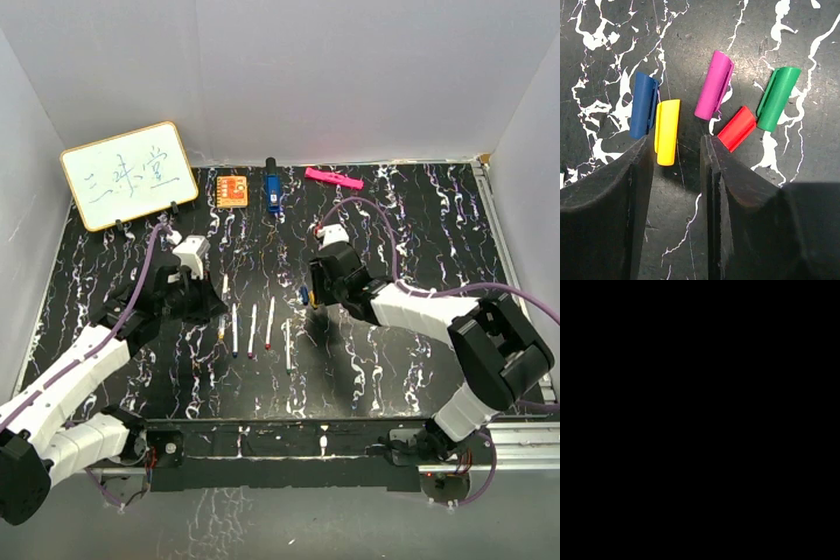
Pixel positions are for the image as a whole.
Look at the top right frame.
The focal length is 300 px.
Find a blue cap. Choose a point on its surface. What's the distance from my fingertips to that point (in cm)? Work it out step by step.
Where the fingertips would meet: pixel (676, 140), depth ≈ 14.9 cm
Blue cap: pixel (644, 105), depth ≈ 18.8 cm
Forward = object depth − fingertip depth = 18.8 − 14.9 = 3.9 cm
Right of the fingertips ≈ -2.2 cm
Down from the fingertips ≈ -1.8 cm
Straight-line distance = √(forward² + right² + down²) = √(3.9² + (-2.2)² + (-1.8)²) = 4.8 cm
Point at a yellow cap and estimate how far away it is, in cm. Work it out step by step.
Position in the image: (667, 129)
Opposite edges: (663, 165), (669, 100)
Size in the image = √((669 − 663)² + (165 − 100)²) = 65 px
Physical size ≈ 4.1 cm
Depth = focal length × physical size / size in the image = 300 × 4.1 / 65 = 18.9 cm
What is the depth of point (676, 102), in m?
0.186
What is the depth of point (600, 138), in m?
0.200
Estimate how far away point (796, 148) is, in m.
0.189
